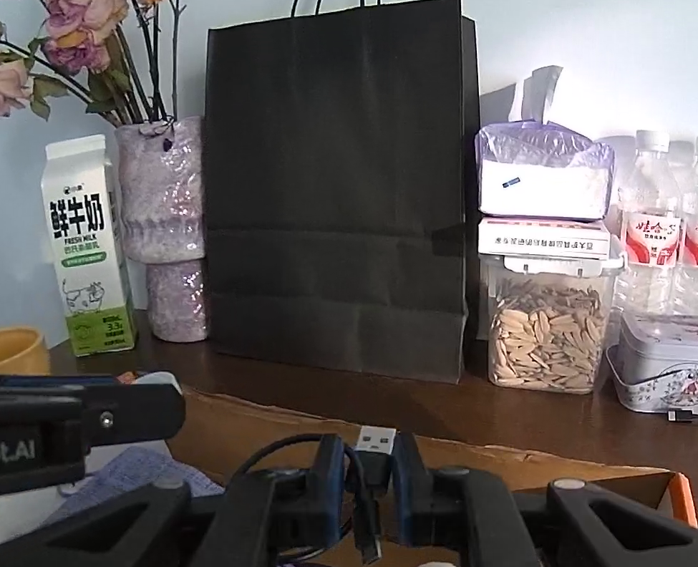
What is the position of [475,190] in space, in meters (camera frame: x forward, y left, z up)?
(0.411, -0.100, 0.075)

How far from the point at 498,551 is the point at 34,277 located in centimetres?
92.6

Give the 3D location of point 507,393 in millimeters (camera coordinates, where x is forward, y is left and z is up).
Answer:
(433, -135, -92)

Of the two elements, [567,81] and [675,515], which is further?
[567,81]

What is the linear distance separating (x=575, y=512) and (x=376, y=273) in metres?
0.392

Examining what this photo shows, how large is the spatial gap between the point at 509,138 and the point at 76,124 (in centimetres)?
61.1

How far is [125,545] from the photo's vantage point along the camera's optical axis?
0.064 meters

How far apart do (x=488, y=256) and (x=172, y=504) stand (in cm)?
36.4

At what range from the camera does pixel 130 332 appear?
548 millimetres

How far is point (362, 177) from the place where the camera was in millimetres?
449

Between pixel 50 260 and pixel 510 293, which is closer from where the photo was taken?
pixel 510 293

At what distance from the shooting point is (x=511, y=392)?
1.418 feet

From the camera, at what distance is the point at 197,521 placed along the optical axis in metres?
0.079

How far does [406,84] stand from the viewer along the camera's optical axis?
1.347 feet

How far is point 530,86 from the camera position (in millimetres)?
412

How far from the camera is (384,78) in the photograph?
420mm

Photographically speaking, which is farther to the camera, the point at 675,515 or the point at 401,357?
the point at 401,357

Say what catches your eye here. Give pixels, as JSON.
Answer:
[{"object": "black USB cable", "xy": [371, 449]}]
